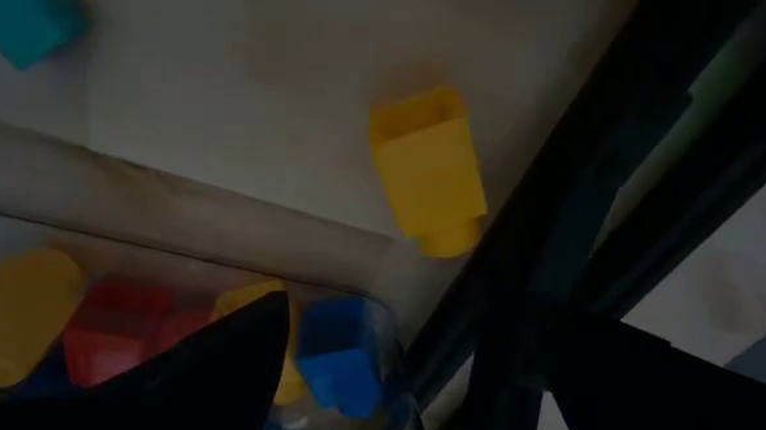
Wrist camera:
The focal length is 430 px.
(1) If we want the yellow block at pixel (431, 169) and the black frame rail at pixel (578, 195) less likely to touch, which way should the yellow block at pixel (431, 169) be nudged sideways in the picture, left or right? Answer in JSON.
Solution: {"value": "left"}
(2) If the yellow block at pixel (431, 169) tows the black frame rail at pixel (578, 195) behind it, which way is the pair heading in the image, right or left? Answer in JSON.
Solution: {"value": "left"}
